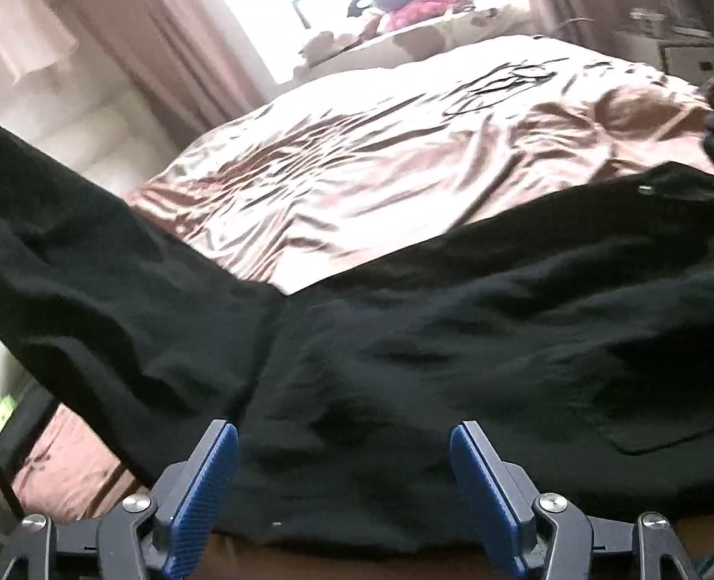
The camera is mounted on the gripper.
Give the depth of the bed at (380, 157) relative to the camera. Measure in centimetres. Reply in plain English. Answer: Relative to the camera, the bed at (380, 157) sits at a depth of 54.6 cm.
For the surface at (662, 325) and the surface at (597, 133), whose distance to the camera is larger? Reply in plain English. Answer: Looking at the surface at (662, 325) and the surface at (597, 133), the one further back is the surface at (597, 133).
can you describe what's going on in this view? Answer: a gripper with two blue-padded fingers is facing a black garment laid across a bed with a shiny pinkish cover. behind it there's a bright window with curtains, and some soft toys seem to be sitting near the sill.
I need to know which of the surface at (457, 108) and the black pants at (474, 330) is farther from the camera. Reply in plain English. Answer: As for the surface at (457, 108) and the black pants at (474, 330), the farther away is the surface at (457, 108).
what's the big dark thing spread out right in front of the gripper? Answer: it looks like a black piece of clothing, probably a pair of pants.
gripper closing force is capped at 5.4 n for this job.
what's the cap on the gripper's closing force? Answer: the closing force is capped at 5.4 n.
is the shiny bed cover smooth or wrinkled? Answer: it's wrinkled, with lots of creases running across it.
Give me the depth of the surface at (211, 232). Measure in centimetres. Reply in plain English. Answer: From the viewpoint of this photo, the surface at (211, 232) is 62.6 cm away.
